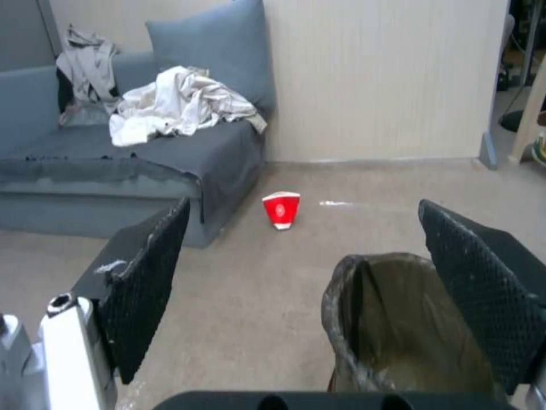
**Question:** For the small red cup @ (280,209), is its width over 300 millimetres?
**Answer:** No.

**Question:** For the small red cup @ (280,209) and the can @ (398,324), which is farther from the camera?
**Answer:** The small red cup.

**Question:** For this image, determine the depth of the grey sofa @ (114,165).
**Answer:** 104.4 centimetres.

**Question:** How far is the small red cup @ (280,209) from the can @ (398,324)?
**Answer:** 62.6 centimetres.

